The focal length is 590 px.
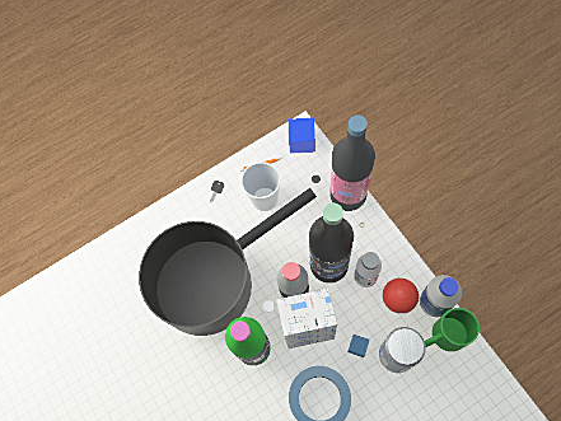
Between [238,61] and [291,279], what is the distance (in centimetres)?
142.3

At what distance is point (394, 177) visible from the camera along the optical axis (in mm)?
2022

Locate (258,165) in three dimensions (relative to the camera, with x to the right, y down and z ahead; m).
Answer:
(-0.043, -0.087, 1.155)

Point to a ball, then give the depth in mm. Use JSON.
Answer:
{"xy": [401, 295], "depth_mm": 1079}

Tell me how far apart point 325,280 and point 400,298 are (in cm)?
14.8

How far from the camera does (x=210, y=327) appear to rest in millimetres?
1064

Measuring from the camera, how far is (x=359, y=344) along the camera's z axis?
42.78 inches

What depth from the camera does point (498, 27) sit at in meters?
2.21

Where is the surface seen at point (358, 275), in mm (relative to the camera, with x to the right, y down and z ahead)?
(144, 121, 1106)

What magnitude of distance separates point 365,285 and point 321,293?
0.18 meters

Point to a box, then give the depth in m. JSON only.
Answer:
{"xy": [307, 318], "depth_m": 0.975}

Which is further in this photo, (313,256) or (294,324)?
(313,256)

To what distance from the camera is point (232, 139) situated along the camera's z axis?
6.922ft

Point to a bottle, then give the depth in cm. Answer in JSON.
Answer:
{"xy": [440, 295], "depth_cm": 103.0}

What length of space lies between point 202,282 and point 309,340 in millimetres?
248

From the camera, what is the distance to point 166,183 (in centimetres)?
206.4

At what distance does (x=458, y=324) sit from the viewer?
1.12 metres

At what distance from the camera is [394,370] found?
1.06 m
